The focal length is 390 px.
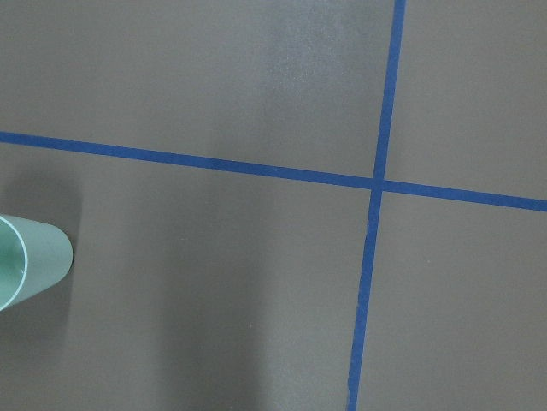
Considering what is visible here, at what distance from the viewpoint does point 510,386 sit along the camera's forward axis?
0.35m

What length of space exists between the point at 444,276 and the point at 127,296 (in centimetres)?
28.7

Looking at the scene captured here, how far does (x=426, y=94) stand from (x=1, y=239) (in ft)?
1.31

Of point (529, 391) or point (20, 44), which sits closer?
point (529, 391)

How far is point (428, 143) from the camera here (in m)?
0.36

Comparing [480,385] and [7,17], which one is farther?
[7,17]

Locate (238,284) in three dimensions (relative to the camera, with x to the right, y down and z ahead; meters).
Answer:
(-0.032, 0.073, 0.358)

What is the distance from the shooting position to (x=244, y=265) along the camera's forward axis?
1.177 feet

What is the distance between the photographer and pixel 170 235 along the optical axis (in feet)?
1.19

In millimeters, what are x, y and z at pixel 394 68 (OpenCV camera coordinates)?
(111, -125, 363)

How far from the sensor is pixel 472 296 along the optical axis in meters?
0.35

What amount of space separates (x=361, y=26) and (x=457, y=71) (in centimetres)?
9.8

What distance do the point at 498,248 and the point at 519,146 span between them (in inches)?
3.71

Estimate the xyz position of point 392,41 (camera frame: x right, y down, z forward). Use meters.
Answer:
(0.110, -0.150, 0.364)

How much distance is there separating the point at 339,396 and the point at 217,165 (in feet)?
0.77

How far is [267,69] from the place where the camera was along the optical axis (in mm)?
365

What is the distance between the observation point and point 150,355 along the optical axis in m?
0.36

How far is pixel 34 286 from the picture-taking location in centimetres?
29.8

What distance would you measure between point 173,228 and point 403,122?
232 millimetres

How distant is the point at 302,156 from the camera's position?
36.1 cm

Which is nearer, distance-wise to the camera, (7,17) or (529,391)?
(529,391)
